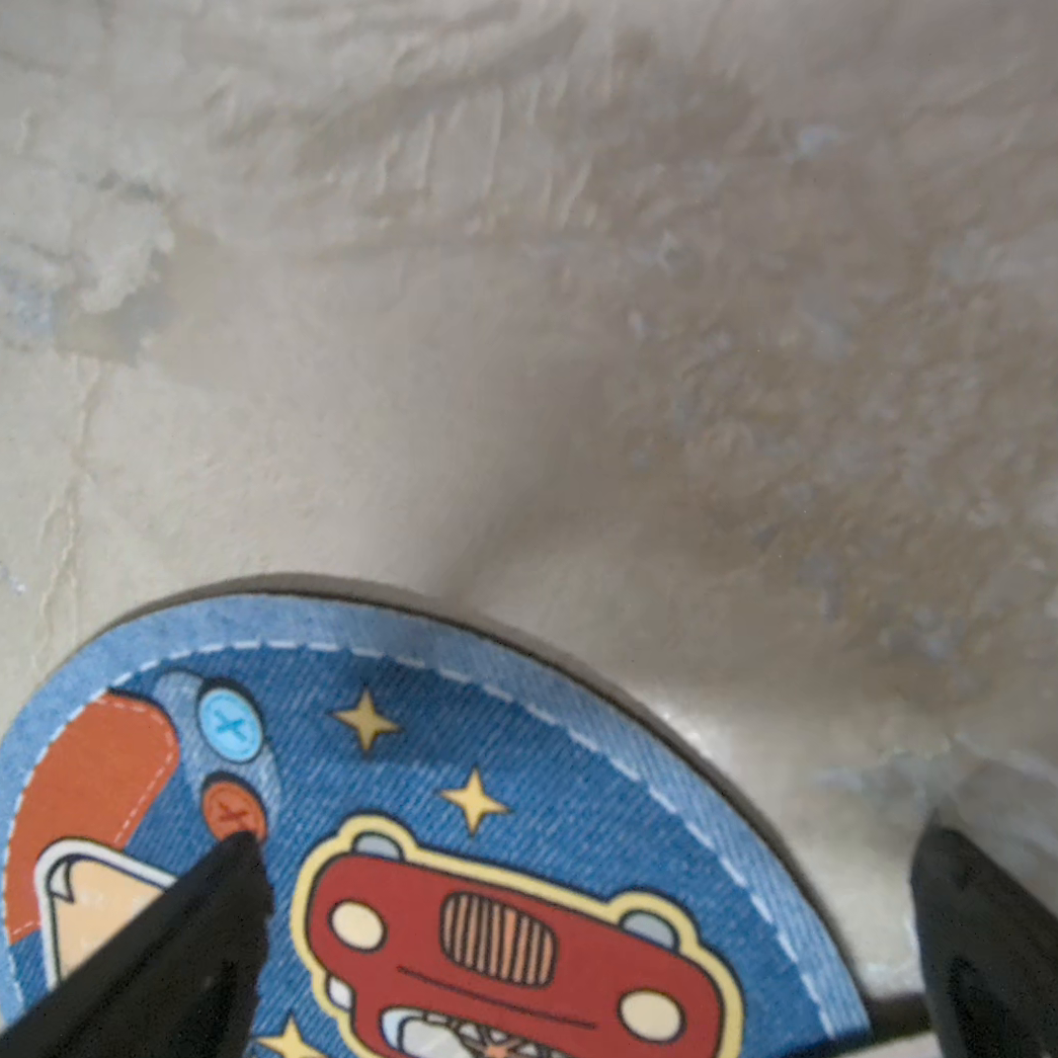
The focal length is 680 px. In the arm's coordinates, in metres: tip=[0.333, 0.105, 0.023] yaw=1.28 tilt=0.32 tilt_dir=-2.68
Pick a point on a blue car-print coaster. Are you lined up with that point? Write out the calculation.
Blue car-print coaster: at (545, 934)
Where the gripper would land: (610, 828)
Offset right in the image ≈ -0.011 m
Offset up in the image ≈ -0.021 m
Image right, in the arm's axes = (cos(yaw), sin(yaw)) = (cos(1.28), sin(1.28)) = (0.287, 0.958)
Image up, in the arm's axes = (-sin(yaw), cos(yaw)) = (-0.958, 0.287)
Move = offset right × image right + offset up × image up = -0.011 × (0.287, 0.958) + (-0.021) × (-0.958, 0.287) = (0.017, -0.017) m
Goal = tip + move = (0.333, 0.105) + (0.017, -0.017) = (0.350, 0.088) m
Distance to move = √(0.017² + (-0.017)²) = 0.024 m
Lined up (within 0.02 m)? 0.024 ≥ 0.02, so no
